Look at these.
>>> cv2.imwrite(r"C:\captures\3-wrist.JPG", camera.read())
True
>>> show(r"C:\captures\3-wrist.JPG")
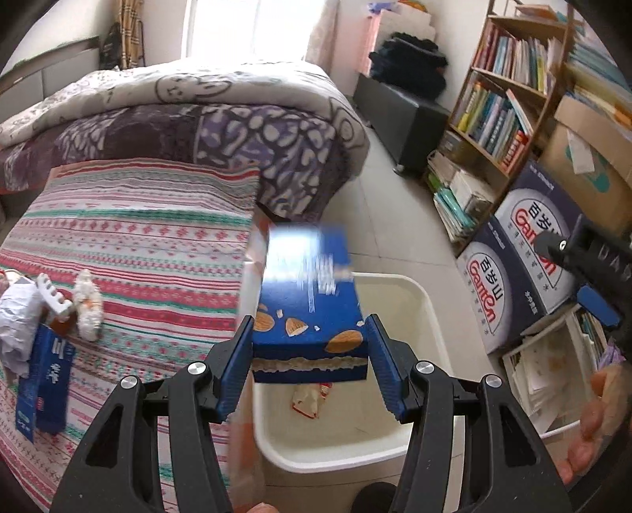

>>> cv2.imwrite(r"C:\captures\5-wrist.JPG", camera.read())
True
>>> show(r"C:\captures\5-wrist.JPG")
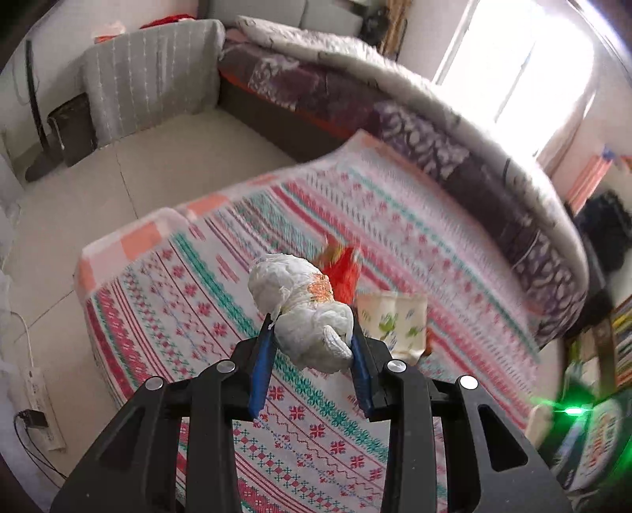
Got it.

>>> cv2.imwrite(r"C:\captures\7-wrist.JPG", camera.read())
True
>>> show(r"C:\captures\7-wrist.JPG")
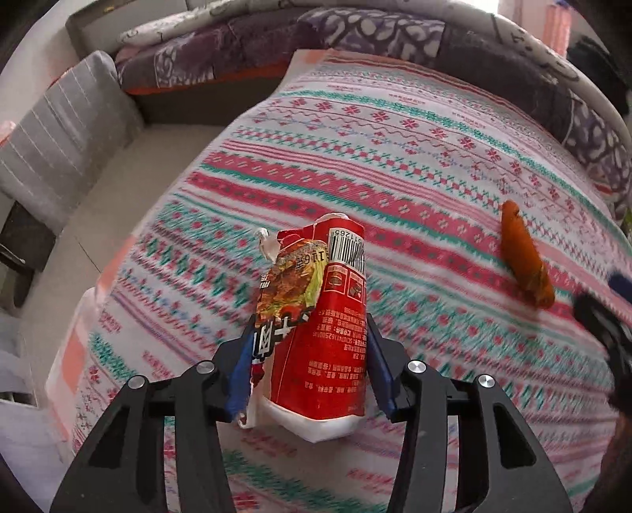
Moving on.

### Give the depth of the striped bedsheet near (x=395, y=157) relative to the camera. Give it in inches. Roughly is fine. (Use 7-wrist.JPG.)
7 in

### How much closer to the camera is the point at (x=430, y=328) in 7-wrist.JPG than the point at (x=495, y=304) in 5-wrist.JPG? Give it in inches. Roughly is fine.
8 in

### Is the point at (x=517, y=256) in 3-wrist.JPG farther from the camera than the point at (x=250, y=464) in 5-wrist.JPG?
Yep

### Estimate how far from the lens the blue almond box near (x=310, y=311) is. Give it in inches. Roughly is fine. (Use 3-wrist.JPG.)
5 in

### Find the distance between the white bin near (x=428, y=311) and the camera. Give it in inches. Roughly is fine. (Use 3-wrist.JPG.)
12 in

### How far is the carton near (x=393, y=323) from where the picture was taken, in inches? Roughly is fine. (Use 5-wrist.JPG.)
10 in

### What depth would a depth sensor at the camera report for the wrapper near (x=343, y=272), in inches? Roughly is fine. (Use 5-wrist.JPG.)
10 in

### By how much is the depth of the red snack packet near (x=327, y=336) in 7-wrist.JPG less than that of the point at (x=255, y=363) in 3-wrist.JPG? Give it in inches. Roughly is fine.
1 in

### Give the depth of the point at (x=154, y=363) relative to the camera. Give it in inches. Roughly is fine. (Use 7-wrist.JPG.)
5 in

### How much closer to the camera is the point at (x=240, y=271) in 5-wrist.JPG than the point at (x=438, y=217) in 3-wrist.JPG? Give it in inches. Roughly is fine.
26 in

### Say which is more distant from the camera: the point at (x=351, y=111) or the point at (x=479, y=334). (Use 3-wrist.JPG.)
The point at (x=479, y=334)

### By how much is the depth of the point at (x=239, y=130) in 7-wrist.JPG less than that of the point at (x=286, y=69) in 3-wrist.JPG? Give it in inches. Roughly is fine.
23 in

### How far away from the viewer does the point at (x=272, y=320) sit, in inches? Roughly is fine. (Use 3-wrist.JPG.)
4 in

